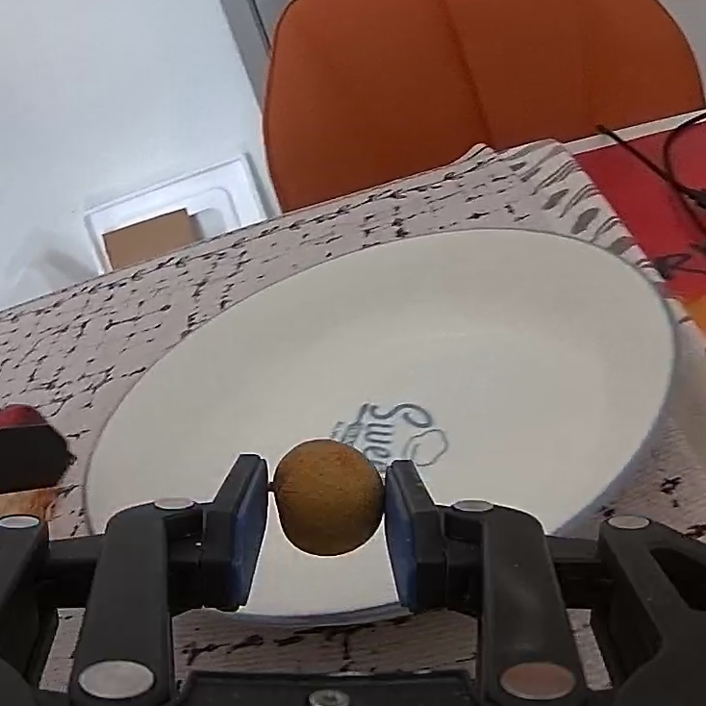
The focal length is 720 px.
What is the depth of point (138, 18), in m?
1.595
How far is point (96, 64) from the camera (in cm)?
164.1
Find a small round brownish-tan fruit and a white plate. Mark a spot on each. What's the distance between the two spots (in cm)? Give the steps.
Small round brownish-tan fruit: at (327, 489), depth ≈ 12.4 cm
White plate: at (509, 363), depth ≈ 26.4 cm
Offset in the image plane ≈ 6.8 cm
Depth offset = 26.4 − 12.4 = 14.0 cm
Distance = √(offset in the image plane² + depth offset²) = √(6.8² + 14.0²) = 15.6 cm
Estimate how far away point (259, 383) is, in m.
0.302
